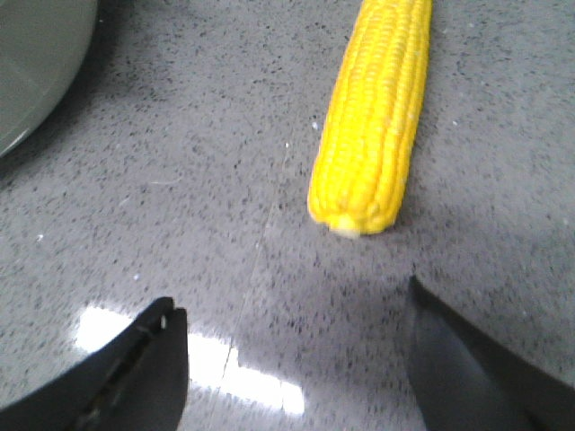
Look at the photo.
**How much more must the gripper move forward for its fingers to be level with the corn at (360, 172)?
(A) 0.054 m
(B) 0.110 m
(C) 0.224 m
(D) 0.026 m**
(B) 0.110 m

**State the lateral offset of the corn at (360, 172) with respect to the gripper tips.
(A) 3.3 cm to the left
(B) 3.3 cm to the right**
(B) 3.3 cm to the right

